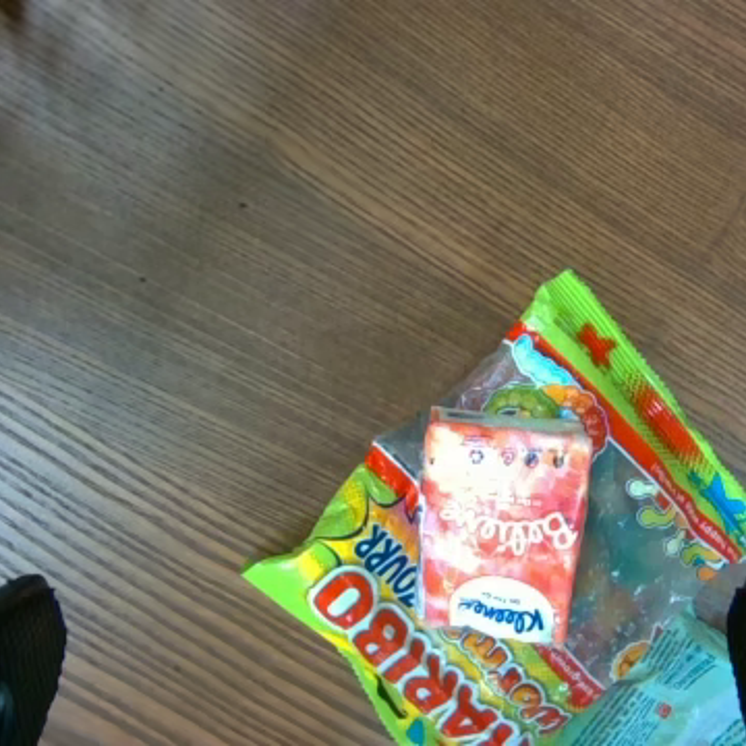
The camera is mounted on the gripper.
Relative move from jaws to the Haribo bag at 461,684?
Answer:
2.3 cm to the right, 14.1 cm down, 10.2 cm forward
